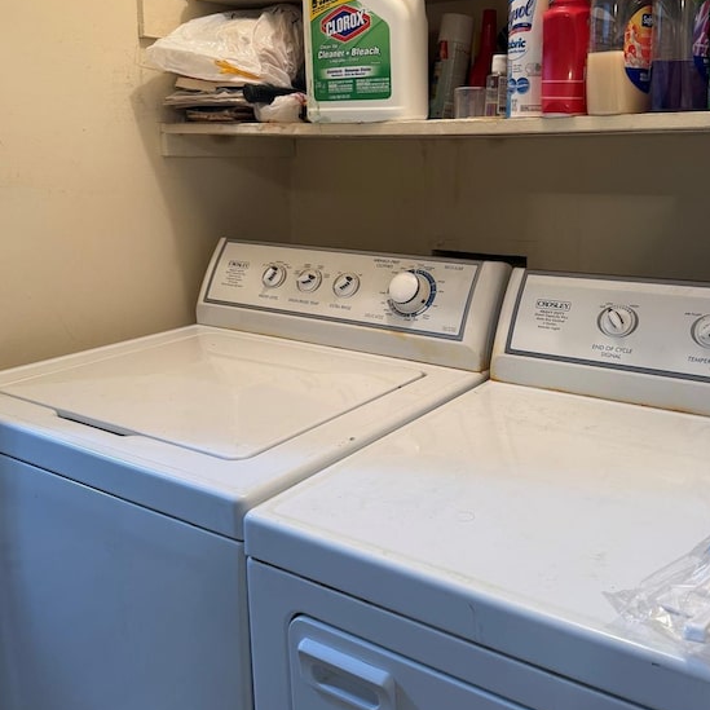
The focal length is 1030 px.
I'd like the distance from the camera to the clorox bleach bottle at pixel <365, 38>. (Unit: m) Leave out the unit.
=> 1.50
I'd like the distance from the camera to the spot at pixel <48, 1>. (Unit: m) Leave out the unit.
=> 1.57
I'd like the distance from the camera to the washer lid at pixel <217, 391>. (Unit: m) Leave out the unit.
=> 1.43
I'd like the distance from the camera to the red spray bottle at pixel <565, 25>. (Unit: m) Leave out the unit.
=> 1.31
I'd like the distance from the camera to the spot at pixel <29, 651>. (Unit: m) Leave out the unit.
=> 1.37
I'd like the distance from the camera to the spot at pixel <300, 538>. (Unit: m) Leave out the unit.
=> 1.06
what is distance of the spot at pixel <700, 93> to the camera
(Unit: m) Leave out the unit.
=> 1.27
